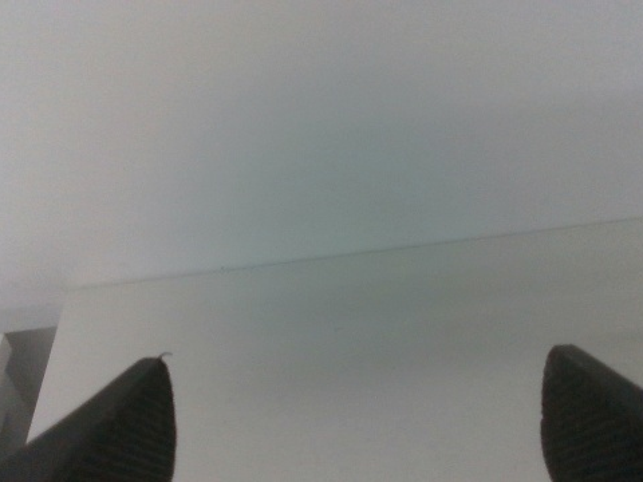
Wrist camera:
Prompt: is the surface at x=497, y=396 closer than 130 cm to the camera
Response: yes

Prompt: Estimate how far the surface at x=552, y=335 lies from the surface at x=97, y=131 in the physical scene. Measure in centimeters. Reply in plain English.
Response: The distance of the surface at x=97, y=131 from the surface at x=552, y=335 is about 48.2 cm.

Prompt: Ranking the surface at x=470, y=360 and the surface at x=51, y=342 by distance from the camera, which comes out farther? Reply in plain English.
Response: From the camera's viewpoint, the farther of the surface at x=470, y=360 and the surface at x=51, y=342 is the surface at x=51, y=342.

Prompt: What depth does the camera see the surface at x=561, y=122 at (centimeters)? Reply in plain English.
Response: The distance between the lens and the surface at x=561, y=122 is 62.8 cm.

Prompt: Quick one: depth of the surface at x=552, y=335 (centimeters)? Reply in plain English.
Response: From the viewpoint of this photo, the surface at x=552, y=335 is 59.5 cm away.

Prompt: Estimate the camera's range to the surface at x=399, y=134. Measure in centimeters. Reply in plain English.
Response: The camera is separated from the surface at x=399, y=134 by 61.7 cm.

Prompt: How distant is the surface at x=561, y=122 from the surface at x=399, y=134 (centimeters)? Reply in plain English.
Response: distance from the surface at x=399, y=134 to the surface at x=561, y=122 is roughly 17.2 cm

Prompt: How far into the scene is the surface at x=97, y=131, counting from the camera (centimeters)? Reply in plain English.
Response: The camera sees the surface at x=97, y=131 at a depth of 58.2 cm.

